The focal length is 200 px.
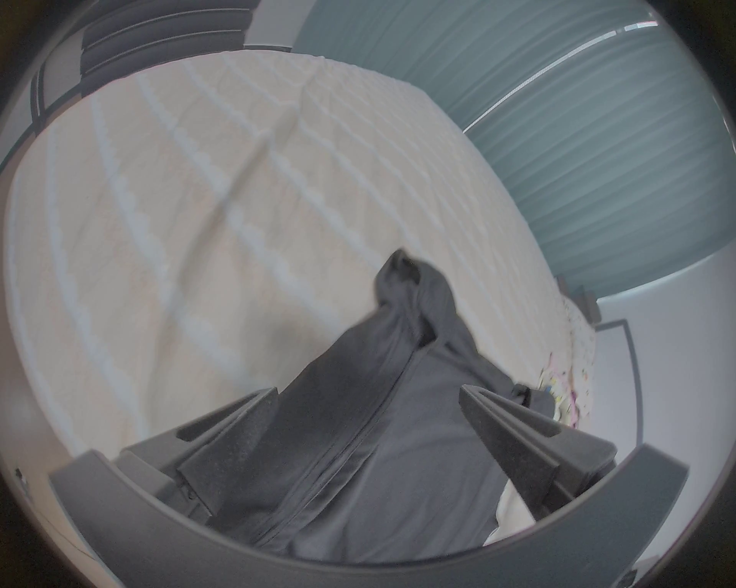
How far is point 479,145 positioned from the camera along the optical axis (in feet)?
3.29

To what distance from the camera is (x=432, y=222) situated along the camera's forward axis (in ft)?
0.92

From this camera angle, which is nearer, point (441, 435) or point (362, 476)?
point (362, 476)

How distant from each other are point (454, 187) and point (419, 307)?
0.34 meters

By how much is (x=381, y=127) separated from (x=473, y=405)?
1.410 feet

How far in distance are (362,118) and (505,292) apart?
441 mm

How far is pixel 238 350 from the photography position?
116 millimetres

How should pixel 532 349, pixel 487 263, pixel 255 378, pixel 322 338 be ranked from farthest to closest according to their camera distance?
pixel 532 349 → pixel 487 263 → pixel 322 338 → pixel 255 378

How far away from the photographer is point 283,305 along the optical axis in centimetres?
14.0

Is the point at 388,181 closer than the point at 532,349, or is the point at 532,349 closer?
the point at 388,181

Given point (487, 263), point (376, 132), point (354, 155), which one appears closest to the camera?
point (354, 155)

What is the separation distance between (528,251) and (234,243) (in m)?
0.93

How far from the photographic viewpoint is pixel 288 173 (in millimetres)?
173

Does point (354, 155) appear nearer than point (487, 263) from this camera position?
Yes

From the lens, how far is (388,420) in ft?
0.49

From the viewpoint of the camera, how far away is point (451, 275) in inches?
10.53

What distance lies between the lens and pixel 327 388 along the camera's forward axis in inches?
5.32

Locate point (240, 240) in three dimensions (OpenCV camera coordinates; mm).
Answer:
(-97, -41, 134)

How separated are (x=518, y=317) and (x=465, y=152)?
2.002ft

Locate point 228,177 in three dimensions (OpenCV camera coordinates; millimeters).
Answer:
(-122, -103, 138)

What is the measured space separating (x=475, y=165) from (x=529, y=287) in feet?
1.57

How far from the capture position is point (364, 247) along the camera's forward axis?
197 millimetres

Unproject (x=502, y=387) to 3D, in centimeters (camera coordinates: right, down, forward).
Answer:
(21.0, 14.6, 25.5)
